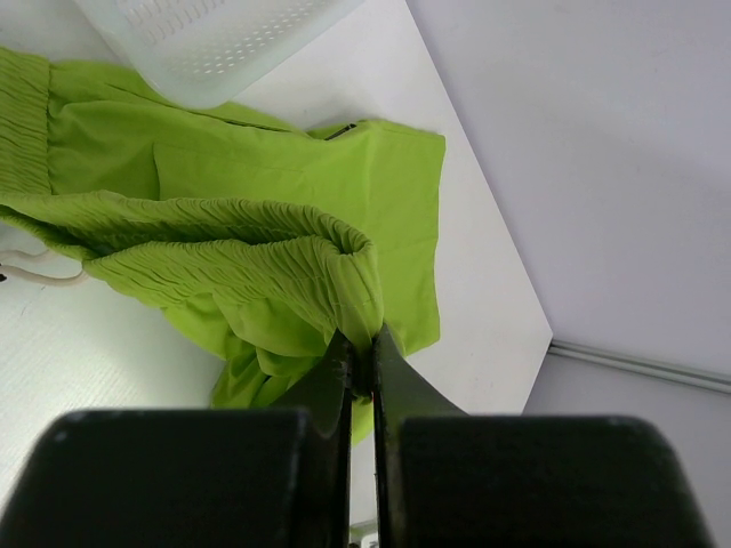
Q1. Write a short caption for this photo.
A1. A gripper pinches a lime green piece of clothing on a white table.

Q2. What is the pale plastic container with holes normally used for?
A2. Holding or storing things

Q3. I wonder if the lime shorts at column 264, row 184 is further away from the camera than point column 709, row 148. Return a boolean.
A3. False

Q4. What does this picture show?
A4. A dark two-fingered gripper is pinching a bright lime green garment on a white surface, with part of a pale plastic basket nearby.

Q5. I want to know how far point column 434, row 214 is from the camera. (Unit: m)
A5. 0.632 m

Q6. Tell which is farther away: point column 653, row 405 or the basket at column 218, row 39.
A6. Point column 653, row 405

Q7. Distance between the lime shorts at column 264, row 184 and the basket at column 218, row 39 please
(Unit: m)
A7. 0.123 m

